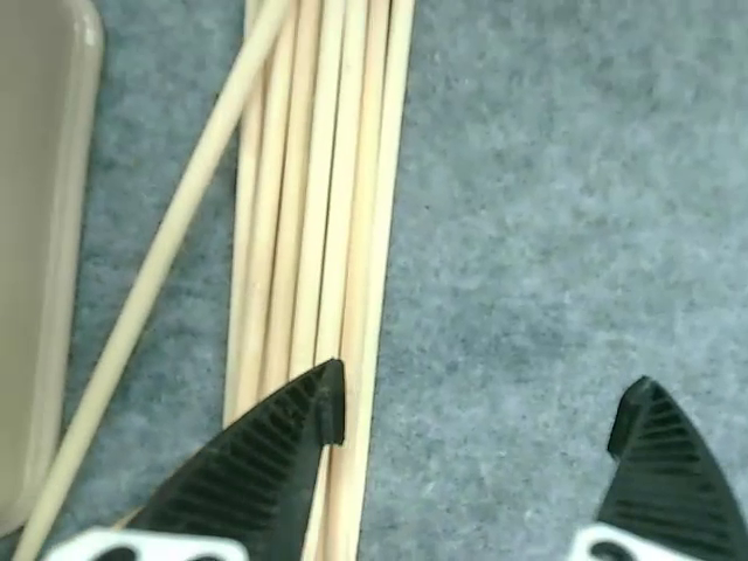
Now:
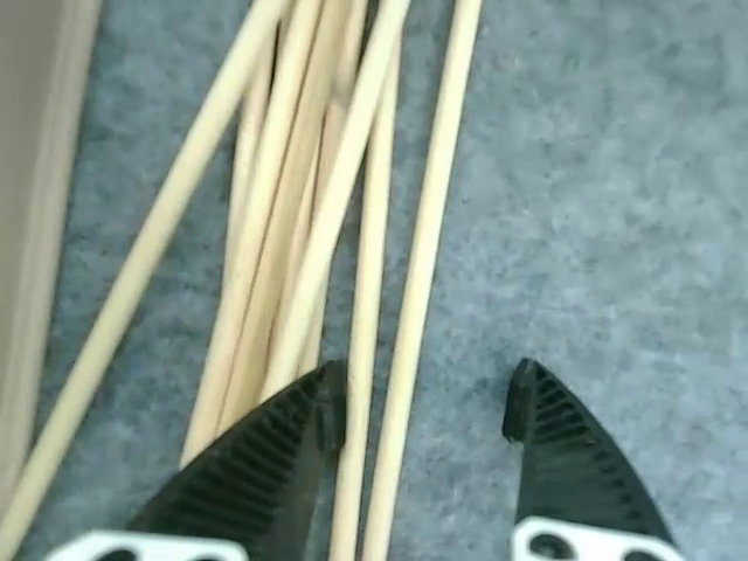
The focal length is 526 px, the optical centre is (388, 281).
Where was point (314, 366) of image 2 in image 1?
[310, 367]
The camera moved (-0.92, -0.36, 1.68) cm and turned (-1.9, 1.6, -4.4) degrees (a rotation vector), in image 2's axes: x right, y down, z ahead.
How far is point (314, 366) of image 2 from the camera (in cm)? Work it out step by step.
In image 1: (310, 367)
Lens distortion: small
With the camera's turn undone = (310, 367) rotated by (1.9, -1.6, 4.4) degrees = (290, 343)
Disparity in x = 290 - 314 = -24 px
Pixels from centre = 290 - 388 = -98 px
Depth = (focal length * move right - pixels from centre * move ahead) / disparity = (526 * (-0.92) - (-98) * 1.68) / (-24) = (-483.92 - (-164.64)) / (-24) = -319.28 / (-24) = 13.3 cm
